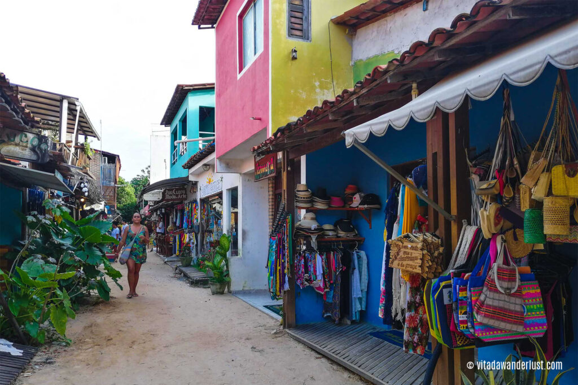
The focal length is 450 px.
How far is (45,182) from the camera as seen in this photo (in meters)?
7.73

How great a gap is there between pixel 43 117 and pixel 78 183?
10.1 ft

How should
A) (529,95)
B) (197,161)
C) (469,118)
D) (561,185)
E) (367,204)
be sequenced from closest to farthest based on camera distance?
(561,185) < (529,95) < (469,118) < (367,204) < (197,161)

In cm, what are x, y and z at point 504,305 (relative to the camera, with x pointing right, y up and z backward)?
(134, -70, -278)

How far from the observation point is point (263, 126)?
789cm

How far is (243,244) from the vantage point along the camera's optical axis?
407 inches

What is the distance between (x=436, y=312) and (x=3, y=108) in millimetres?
5899

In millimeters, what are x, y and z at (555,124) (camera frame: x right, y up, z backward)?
(1722, 439, -2879)

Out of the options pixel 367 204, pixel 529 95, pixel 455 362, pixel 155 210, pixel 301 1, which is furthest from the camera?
pixel 155 210

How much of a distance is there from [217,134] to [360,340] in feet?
22.6

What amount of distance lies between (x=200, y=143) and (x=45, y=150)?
33.3 feet

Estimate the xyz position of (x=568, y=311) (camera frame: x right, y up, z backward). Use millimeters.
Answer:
(2101, -897, -3350)

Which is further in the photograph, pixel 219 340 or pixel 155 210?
pixel 155 210

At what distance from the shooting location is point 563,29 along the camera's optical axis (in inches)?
94.8

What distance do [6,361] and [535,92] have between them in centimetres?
581

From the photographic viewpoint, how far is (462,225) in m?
3.34

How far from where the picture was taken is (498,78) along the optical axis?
2492mm

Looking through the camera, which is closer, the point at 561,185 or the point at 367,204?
the point at 561,185

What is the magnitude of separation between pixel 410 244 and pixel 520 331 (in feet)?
3.09

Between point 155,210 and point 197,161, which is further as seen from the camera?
point 155,210

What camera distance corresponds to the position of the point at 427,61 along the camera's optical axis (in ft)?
10.7

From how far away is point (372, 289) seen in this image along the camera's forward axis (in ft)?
20.9

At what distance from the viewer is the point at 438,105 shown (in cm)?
287
